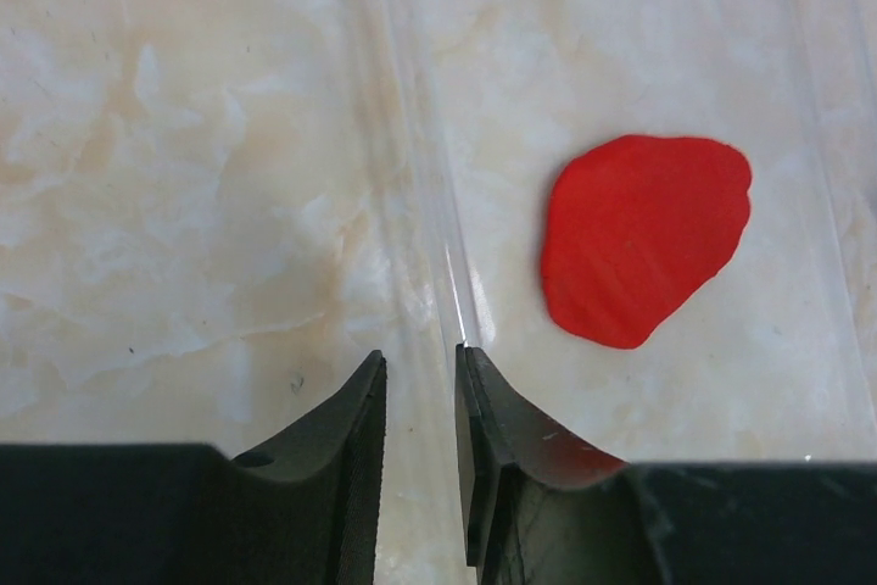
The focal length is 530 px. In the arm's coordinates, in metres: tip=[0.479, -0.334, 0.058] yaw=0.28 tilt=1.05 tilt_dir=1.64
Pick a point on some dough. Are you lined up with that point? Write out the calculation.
Dough: at (643, 238)
Where the gripper would land if lowered straight down: (395, 362)
Offset right in the image ≈ 0.105 m
Offset up in the image ≈ 0.052 m
Image right, in the arm's axes = (cos(yaw), sin(yaw)) = (cos(0.28), sin(0.28)) = (0.961, 0.276)
Image up, in the arm's axes = (-sin(yaw), cos(yaw)) = (-0.276, 0.961)
Move = offset right * image right + offset up * image up = 0.105 * (0.961, 0.276) + 0.052 * (-0.276, 0.961) = (0.087, 0.079) m
Goal = tip + move = (0.479, -0.334) + (0.087, 0.079) = (0.566, -0.255) m
Distance to move = sqrt(0.087^2 + 0.079^2) = 0.118 m
Lined up (within 0.02 m)? 0.118 >= 0.02, so no
